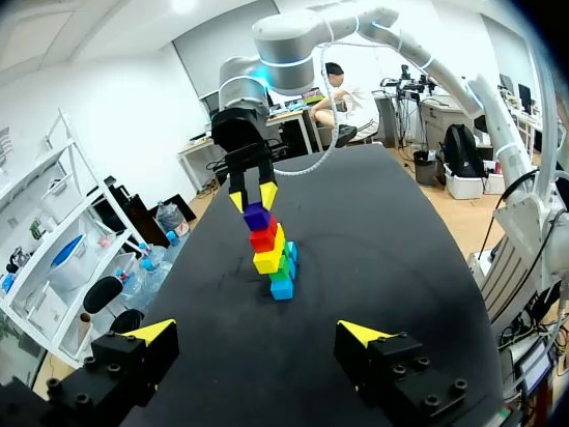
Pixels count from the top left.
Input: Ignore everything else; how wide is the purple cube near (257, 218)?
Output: 37 mm.
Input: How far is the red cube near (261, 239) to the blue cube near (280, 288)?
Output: 89 mm.
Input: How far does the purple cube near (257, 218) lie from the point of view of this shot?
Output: 316 mm.
